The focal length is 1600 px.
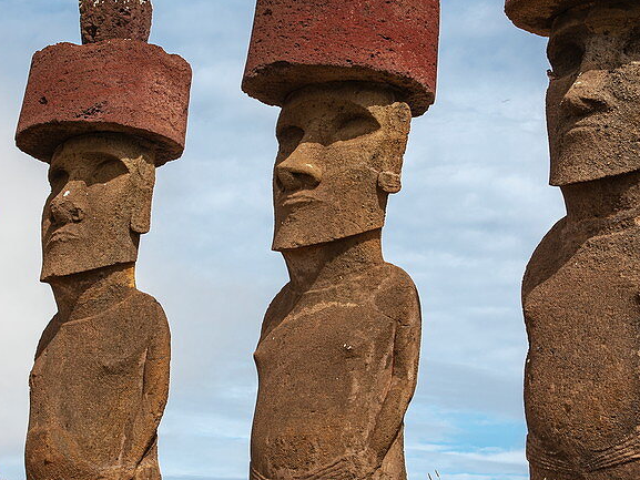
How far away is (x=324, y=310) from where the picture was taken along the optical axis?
10.7 meters

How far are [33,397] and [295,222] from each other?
2.72m

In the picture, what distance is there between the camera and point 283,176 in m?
11.0

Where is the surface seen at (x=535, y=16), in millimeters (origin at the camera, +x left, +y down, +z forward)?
(-1377, -1433, 10217)

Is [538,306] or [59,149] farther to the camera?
[59,149]

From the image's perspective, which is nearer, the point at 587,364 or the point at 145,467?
the point at 587,364

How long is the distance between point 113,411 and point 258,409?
4.81 feet

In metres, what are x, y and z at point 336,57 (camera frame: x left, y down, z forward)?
(-0.11, -1.24, 10.82)

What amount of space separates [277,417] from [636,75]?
3219 mm

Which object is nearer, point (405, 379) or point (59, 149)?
point (405, 379)

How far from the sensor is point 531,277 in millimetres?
9826

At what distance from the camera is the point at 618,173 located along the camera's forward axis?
9.36 meters

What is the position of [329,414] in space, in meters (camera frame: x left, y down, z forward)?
(-0.06, 1.12, 10.36)

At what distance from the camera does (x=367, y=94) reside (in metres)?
11.0

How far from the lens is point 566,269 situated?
958cm

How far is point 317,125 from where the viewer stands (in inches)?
435

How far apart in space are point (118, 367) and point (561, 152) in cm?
394

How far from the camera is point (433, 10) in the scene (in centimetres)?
1136

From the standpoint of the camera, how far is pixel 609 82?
951cm

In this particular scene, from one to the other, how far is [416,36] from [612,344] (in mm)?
2932

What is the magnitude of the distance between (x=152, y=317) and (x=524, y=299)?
3.34m
